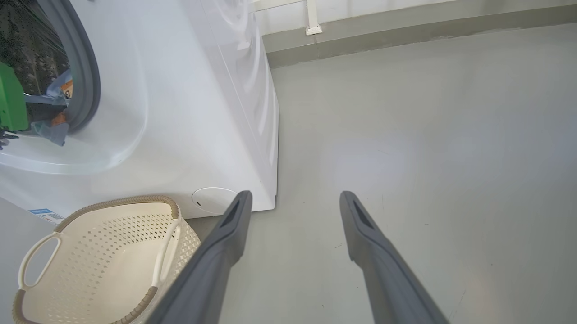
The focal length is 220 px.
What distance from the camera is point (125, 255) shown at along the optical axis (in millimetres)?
518

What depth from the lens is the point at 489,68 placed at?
714 millimetres

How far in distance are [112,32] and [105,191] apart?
335mm

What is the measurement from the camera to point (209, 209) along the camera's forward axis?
0.504 meters

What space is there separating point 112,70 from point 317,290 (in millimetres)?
459

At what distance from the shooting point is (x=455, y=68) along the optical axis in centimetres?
74.9

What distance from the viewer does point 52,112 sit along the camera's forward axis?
31.0 centimetres

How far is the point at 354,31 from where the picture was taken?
0.909m

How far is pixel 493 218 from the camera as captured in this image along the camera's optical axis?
409 millimetres

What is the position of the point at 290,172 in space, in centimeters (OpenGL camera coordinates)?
(0.3, -2.7, -59.3)

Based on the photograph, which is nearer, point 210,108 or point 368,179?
point 210,108

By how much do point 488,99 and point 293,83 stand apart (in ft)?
2.104

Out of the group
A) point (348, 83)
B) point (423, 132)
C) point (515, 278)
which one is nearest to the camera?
point (515, 278)

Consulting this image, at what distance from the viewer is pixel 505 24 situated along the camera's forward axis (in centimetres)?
85.3

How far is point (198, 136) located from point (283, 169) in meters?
0.301

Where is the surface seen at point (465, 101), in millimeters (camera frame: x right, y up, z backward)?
(517, 179, -635)

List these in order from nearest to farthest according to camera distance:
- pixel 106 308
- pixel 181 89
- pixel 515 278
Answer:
pixel 181 89 → pixel 515 278 → pixel 106 308

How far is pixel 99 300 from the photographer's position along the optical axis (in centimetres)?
45.0

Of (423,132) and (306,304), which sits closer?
(306,304)

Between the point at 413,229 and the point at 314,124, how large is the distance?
0.402m

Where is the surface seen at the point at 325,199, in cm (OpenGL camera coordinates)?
(8.5, -8.7, -51.6)

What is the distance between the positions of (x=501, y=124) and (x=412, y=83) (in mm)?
285

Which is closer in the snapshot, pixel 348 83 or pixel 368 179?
pixel 368 179
